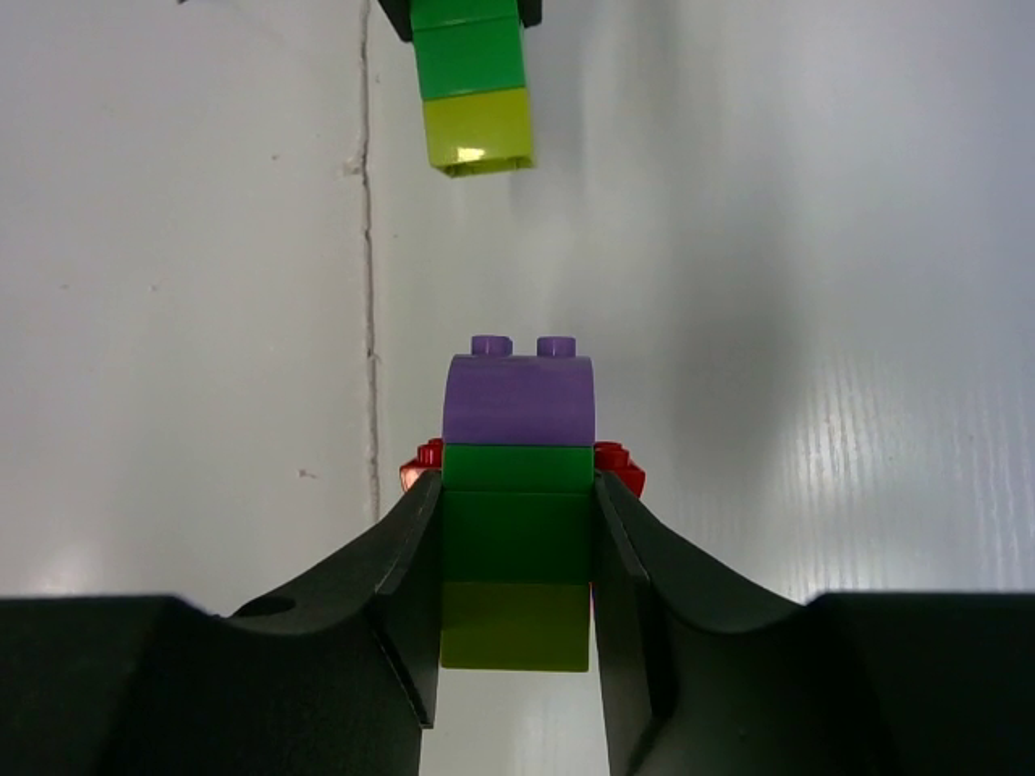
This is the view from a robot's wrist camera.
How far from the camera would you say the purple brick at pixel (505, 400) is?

13.4 cm

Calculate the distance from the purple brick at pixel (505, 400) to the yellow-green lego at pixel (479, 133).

9.7 cm

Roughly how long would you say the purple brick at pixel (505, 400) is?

3.1 cm

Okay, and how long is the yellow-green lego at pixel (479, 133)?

3.1 cm

